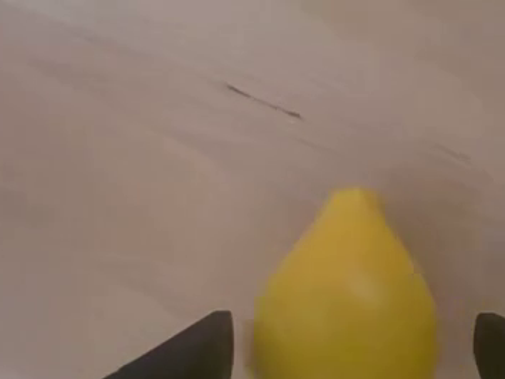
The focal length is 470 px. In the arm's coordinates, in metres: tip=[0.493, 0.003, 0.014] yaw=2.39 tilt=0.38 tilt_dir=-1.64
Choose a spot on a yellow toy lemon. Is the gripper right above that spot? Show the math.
Yellow toy lemon: at (343, 364)
Where the gripper would land: (366, 331)
Offset right in the picture ≈ -0.002 m
Offset up in the picture ≈ -0.002 m
Picture right, in the arm's axes = (cos(yaw), sin(yaw)) = (cos(2.39), sin(2.39)) = (-0.731, 0.683)
Picture up, in the arm's axes = (-sin(yaw), cos(yaw)) = (-0.683, -0.731)
Move = offset right × picture right + offset up × picture up = -0.002 × (-0.731, 0.683) + (-0.002) × (-0.683, -0.731) = (0.003, 0.000) m
New position = tip + move = (0.493, 0.003) + (0.003, 0.000) = (0.496, 0.003) m
Distance to move = √(0.003² + 0.000²) = 0.003 m
Lined up (within 0.02 m)? 0.003 < 0.02, so yes
